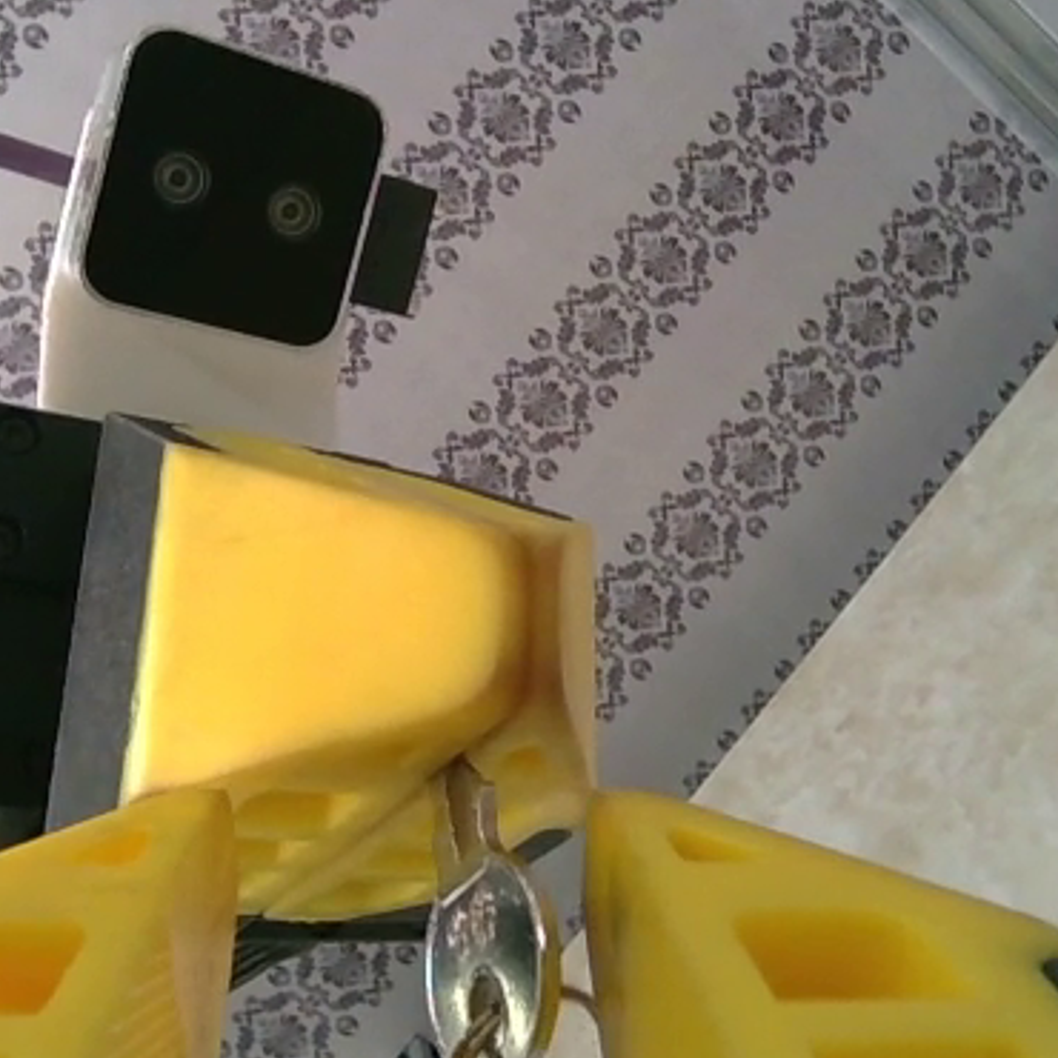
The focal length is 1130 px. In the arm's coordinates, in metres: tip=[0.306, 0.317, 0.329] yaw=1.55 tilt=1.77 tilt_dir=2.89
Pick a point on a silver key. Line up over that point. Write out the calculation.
Silver key: at (490, 939)
Where the gripper would land: (411, 845)
Error right in the image ≈ 0.000 m
Error up in the image ≈ -0.005 m
Image right, in the arm's axes = (cos(yaw), sin(yaw)) = (cos(1.55), sin(1.55)) = (0.021, 1.000)
Image up, in the arm's axes = (-sin(yaw), cos(yaw)) = (-1.000, 0.021)
Move = error right × image right + error up × image up = 0.000 × (0.021, 1.000) + (-0.005) × (-1.000, 0.021) = (0.005, 0.000) m
Target = tip + move = (0.306, 0.317) + (0.005, 0.000) = (0.311, 0.317) m
Distance to move = √(0.005² + 0.000²) = 0.005 m
Lined up already (within 0.02 m)? 0.005 < 0.02, so yes
